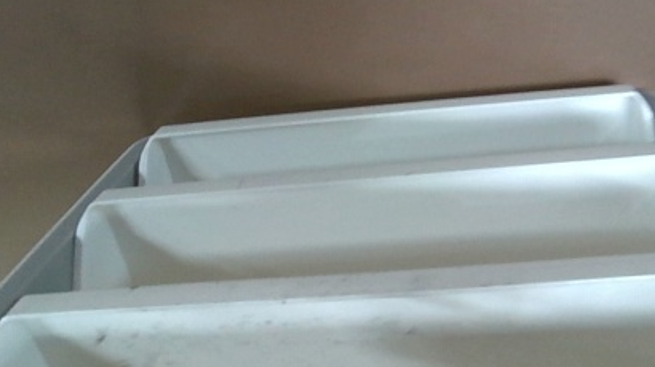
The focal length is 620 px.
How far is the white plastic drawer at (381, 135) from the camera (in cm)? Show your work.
Actual size: about 25.5 cm
Edges: (143, 157), (649, 111)
Apparent size = sqrt((649 - 143)^2 + (157 - 111)^2) = 508 px
Depth = focal length * actual size / apparent size = 620 * 25.5 / 508 = 31.1 cm
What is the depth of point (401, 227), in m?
0.268
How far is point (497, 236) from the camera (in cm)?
26.6
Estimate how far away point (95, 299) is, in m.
0.219
